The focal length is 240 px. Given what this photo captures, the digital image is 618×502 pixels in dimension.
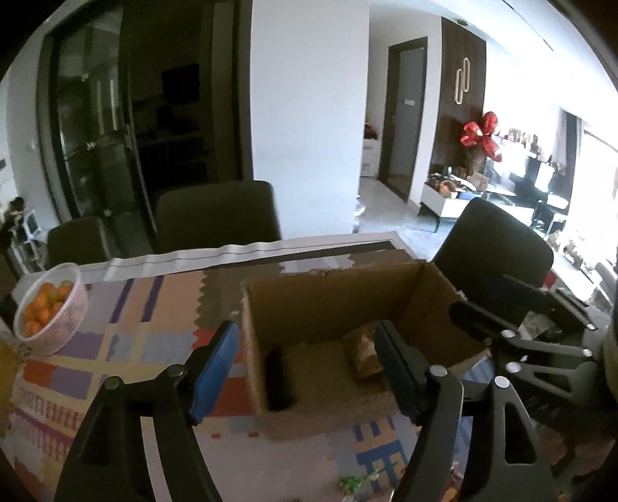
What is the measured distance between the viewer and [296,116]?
1043 millimetres

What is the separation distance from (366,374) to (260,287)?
188 millimetres

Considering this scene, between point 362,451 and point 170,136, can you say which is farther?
point 170,136

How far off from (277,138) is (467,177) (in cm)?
216.2

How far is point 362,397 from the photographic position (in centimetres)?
27.9

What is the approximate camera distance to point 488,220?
0.585 metres

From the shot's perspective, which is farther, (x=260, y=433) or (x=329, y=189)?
(x=329, y=189)

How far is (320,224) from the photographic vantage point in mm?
1474

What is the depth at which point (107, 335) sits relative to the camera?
32.7cm

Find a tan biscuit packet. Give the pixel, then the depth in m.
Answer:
(363, 353), 0.299 m

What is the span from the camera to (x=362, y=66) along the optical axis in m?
0.906

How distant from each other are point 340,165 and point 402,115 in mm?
2351

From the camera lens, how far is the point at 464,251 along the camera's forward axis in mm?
660

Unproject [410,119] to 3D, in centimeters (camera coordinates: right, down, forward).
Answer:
(139.0, -190.6, 252.0)

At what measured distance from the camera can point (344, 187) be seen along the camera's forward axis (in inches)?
52.95

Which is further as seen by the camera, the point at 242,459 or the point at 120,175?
the point at 120,175

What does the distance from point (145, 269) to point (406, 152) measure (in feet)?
10.800

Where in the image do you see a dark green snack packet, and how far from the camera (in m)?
[279, 380], 0.293 m

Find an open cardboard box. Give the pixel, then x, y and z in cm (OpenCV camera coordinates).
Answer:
(332,297), at (3.2, 4.3, 28.5)

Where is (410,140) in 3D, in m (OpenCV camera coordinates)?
(1.387, -1.626, 2.646)
